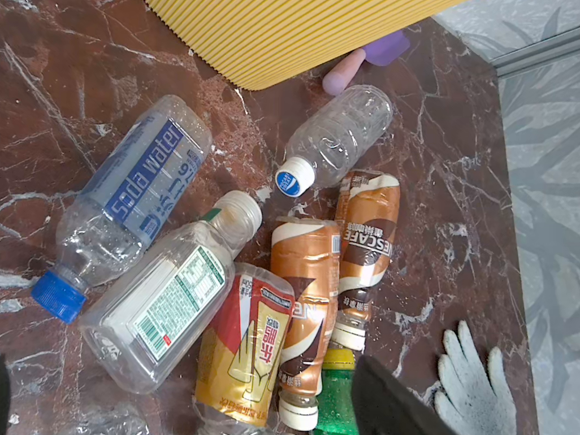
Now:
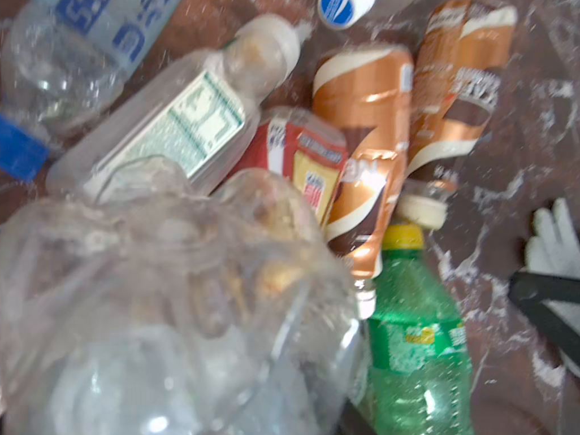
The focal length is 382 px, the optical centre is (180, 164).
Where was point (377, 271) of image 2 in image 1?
[319, 390]
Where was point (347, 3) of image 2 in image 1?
[295, 182]
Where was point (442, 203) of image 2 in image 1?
[364, 330]
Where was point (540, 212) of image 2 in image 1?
[448, 332]
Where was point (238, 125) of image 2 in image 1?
[220, 284]
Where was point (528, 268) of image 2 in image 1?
[441, 382]
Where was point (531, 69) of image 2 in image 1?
[434, 215]
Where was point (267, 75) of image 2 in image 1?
[239, 232]
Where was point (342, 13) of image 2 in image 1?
[292, 187]
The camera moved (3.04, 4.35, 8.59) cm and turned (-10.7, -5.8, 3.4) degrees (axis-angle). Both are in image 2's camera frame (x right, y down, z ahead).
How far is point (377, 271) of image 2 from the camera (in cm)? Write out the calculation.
Match in image 1: (319, 390)
Lens distortion: small, but non-square pixels can throw off triangulation
Depth by eye ≈ 25.0 cm
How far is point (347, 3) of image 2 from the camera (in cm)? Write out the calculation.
Match in image 1: (295, 182)
Lens distortion: small, but non-square pixels can throw off triangulation
Depth by eye ≈ 25.1 cm
